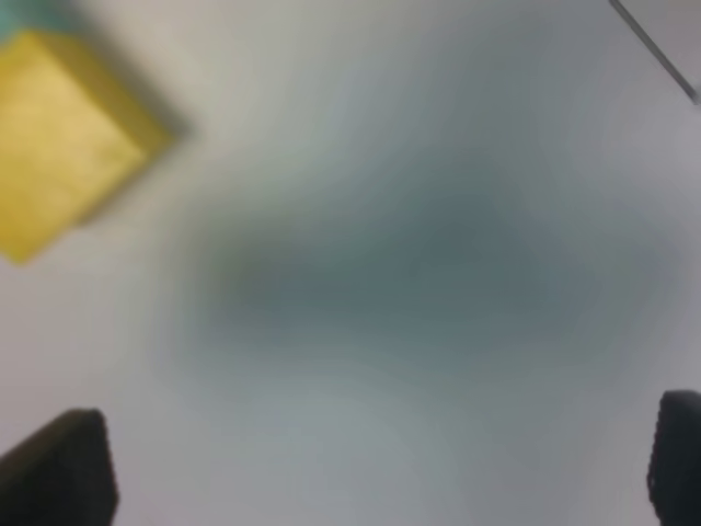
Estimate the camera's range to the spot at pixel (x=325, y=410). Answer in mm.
221 mm
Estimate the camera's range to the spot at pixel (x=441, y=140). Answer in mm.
204 mm
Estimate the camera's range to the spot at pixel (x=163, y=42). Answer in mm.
187 mm
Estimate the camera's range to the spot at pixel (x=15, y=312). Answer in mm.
201 mm
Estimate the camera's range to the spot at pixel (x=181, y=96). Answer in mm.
191 mm
